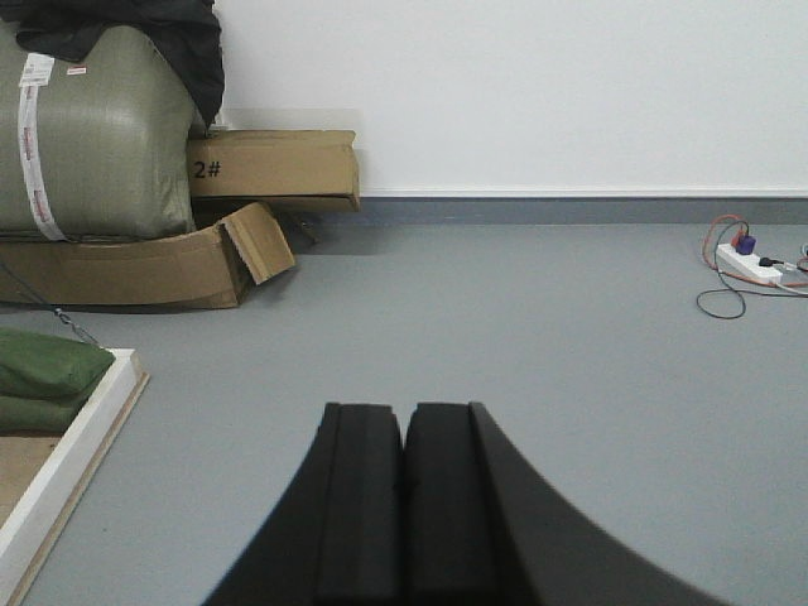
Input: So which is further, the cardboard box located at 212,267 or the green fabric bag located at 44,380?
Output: the cardboard box
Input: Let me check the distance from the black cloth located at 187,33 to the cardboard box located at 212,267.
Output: about 0.646 metres
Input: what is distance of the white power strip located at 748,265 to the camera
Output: about 1.918 metres
